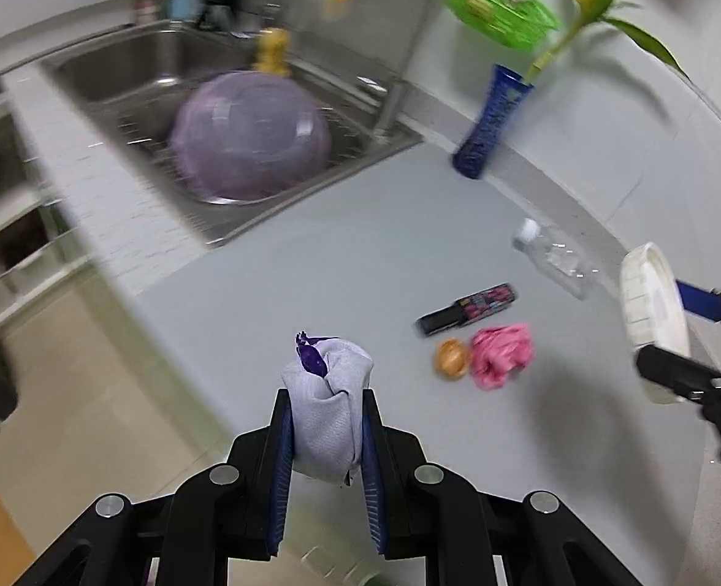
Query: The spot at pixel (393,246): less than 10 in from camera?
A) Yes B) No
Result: B
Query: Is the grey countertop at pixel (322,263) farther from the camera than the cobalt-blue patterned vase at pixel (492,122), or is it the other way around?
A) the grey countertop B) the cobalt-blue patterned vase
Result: B
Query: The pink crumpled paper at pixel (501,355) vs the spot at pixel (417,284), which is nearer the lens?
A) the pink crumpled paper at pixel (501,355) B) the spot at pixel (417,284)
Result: A
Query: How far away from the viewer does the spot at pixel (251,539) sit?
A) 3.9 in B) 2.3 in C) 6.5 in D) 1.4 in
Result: B
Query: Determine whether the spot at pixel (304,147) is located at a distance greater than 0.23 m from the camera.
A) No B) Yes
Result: B
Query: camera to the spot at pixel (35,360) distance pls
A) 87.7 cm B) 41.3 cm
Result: A
